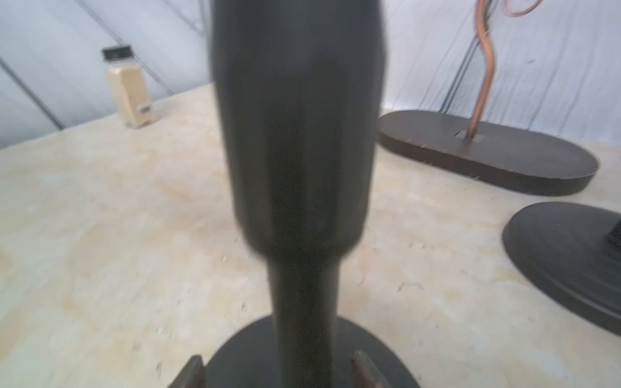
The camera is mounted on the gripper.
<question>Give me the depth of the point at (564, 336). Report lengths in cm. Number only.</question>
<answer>16.7</answer>
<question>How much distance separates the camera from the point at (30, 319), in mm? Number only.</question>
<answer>150</answer>
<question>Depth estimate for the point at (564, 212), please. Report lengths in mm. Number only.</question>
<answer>239</answer>
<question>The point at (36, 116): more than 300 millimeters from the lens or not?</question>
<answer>yes</answer>
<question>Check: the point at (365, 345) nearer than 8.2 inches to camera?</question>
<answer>yes</answer>
